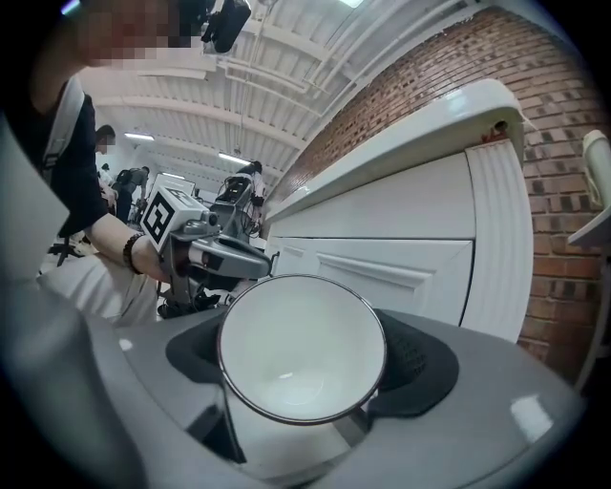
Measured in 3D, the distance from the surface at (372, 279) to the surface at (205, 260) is 8.3 inches.
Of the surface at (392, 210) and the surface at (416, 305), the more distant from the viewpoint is the surface at (392, 210).
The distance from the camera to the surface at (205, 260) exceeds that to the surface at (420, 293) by 1.7 inches.
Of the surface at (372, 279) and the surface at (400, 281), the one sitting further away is the surface at (372, 279).
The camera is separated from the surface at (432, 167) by 4.5 inches.
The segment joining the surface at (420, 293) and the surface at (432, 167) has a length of 5.2 inches.
